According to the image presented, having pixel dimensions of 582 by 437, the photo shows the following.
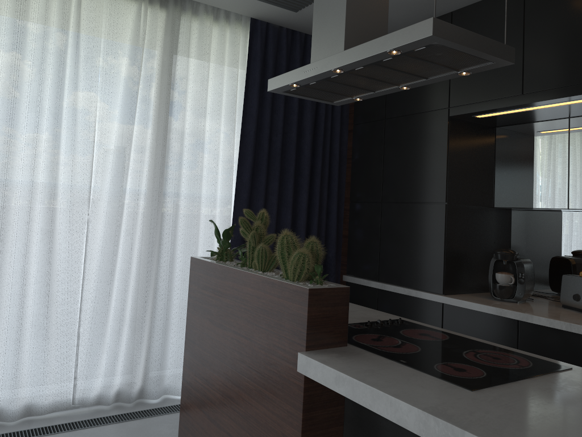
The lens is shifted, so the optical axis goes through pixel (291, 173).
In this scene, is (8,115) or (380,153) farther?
(380,153)

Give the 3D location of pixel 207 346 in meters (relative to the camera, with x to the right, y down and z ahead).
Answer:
(-0.38, 0.78, 2.27)

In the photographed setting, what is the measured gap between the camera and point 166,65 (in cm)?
323

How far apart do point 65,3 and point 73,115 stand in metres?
0.64

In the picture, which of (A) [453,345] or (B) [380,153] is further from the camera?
(B) [380,153]

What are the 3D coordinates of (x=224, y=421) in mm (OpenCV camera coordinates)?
(-276, 1024, 2073)

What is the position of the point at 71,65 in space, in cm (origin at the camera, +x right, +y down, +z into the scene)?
(-129, -63, 294)

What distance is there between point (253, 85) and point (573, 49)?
1.95 metres

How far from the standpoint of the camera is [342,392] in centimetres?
143

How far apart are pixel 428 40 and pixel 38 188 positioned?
2275 millimetres

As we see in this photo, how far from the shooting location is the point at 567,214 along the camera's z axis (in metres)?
3.15

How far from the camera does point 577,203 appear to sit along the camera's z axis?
115 inches

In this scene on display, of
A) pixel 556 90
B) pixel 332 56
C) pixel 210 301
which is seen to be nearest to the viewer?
pixel 332 56

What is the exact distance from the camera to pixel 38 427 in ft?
8.78

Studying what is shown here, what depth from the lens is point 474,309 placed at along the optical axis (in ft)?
9.32

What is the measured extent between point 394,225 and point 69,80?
2268mm

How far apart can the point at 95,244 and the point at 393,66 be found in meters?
2.01

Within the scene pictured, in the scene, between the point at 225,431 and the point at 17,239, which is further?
the point at 17,239

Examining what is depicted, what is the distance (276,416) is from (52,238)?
1.73 meters

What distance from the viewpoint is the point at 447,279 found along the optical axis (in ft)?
10.1

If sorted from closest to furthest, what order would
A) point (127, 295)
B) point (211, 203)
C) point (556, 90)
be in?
point (556, 90) → point (127, 295) → point (211, 203)

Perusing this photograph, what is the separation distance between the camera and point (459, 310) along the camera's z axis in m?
2.96

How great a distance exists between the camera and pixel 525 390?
54.3 inches
